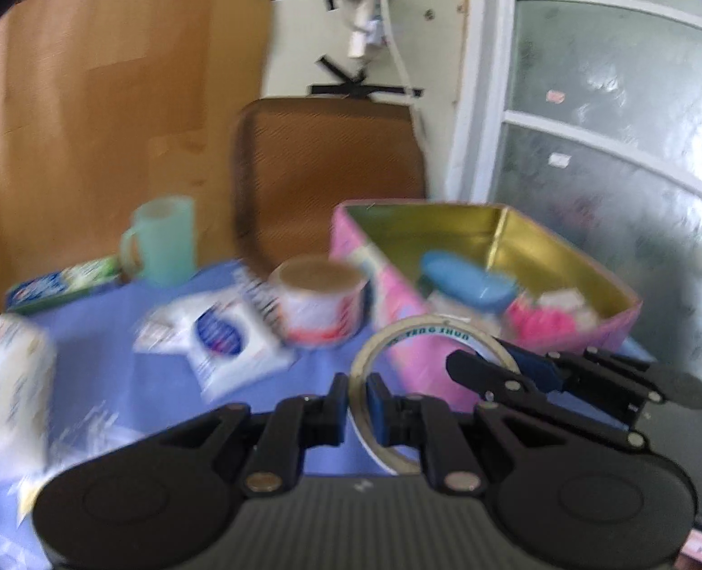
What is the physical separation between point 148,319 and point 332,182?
13.64 inches

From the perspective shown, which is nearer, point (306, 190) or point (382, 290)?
point (382, 290)

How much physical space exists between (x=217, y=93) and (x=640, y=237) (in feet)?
2.19

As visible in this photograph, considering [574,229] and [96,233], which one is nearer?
[96,233]

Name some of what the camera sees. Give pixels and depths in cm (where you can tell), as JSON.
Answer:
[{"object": "green-blue pack", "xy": [60, 281]}, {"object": "white bag", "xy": [16, 376]}, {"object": "red-and-white tape roll", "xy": [319, 303], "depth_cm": 28.1}, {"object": "blue table", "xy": [129, 354], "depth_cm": 27.1}, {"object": "blue case", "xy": [468, 281], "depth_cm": 33.6}, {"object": "mint cup", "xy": [163, 241], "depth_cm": 36.7}]

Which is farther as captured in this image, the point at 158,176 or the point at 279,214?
the point at 279,214

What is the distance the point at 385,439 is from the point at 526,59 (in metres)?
0.67

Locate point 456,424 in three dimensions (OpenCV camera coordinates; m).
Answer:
(0.027, 0.036, 0.080)

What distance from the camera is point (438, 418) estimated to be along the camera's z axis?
0.276 feet

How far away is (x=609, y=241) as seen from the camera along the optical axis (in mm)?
430

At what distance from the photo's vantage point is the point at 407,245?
1.619ft

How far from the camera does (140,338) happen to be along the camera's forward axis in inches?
11.32

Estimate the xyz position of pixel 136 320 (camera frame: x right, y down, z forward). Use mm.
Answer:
(-238, 36, 318)

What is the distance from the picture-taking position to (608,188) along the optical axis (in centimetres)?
40.9

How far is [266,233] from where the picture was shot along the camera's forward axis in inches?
19.85

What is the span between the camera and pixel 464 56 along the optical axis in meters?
0.56

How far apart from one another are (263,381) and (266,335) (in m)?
0.05

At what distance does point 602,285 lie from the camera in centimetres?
34.9
